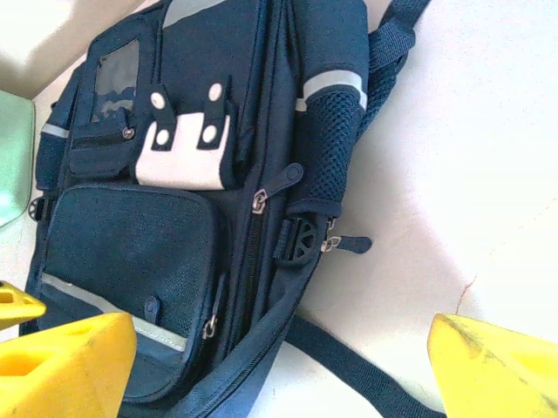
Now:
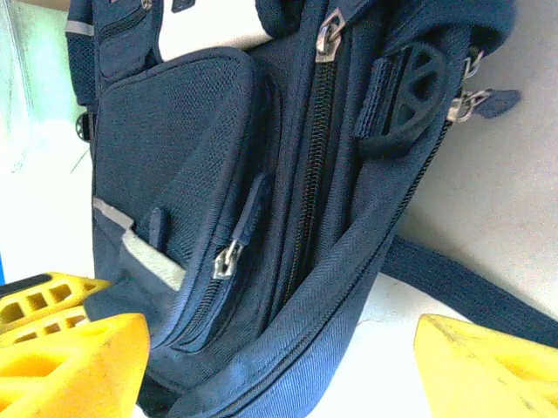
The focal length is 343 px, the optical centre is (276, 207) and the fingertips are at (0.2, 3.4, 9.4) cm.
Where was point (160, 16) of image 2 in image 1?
[140, 147]
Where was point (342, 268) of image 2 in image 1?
[268, 327]
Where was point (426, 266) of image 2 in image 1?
[311, 337]
